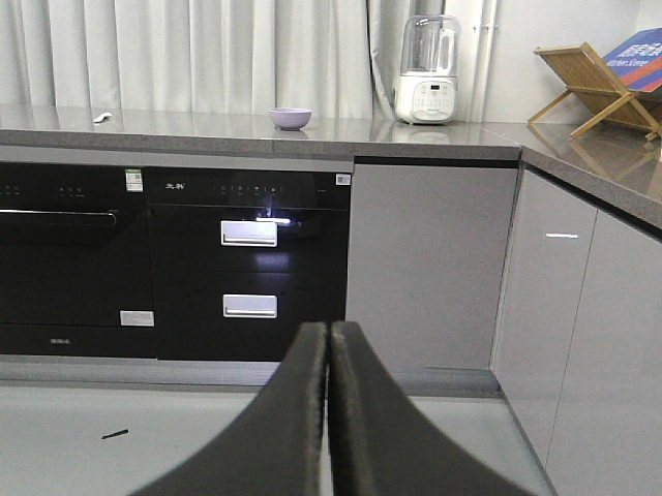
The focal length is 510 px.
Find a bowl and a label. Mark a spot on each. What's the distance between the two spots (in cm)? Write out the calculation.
Bowl: pixel (288, 118), depth ≈ 154.8 cm
Label: pixel (129, 317), depth ≈ 160.0 cm
Gap in the image plane ≈ 78.4 cm
Depth gap = 160.0 - 154.8 = 5.2 cm
Distance = √(gap in the image plane² + depth gap²) = √(78.4² + 5.2²) = 78.6 cm
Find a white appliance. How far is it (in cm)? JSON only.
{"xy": [426, 85], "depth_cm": 176.9}
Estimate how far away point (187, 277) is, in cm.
155.6
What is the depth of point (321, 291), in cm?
157.4
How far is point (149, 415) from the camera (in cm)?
156.4
